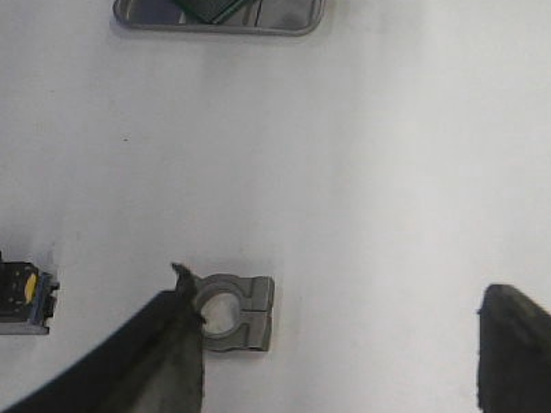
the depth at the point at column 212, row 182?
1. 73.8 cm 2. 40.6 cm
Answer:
2
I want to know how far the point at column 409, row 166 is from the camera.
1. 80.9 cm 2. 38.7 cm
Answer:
2
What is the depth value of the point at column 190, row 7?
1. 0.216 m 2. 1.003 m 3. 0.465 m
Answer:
3
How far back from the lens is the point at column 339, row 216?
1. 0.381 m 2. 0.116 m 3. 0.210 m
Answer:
1
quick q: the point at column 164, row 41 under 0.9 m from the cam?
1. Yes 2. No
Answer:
1
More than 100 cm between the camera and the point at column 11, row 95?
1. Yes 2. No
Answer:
2
